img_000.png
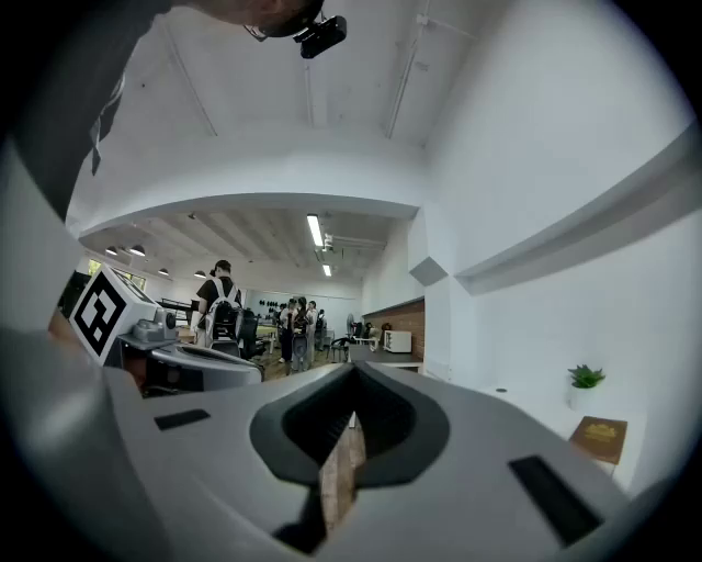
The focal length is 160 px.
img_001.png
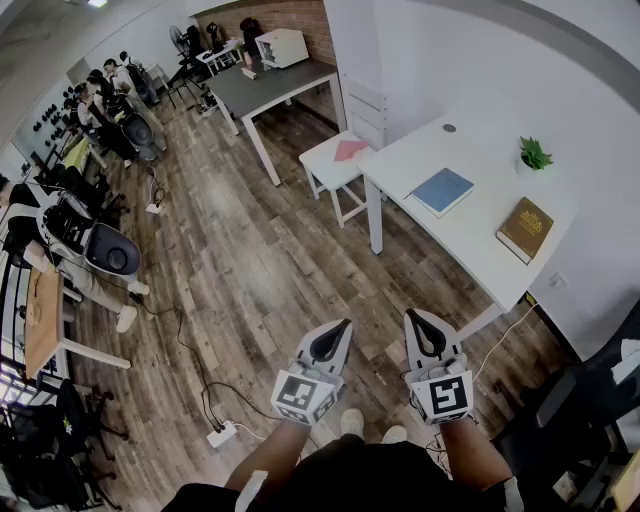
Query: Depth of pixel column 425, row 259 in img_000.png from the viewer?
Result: around 120 cm
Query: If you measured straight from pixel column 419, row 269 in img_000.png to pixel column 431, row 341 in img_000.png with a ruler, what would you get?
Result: around 61 cm
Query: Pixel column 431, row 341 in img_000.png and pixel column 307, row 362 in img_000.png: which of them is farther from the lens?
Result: pixel column 307, row 362 in img_000.png
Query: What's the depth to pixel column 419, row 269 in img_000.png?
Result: around 135 cm
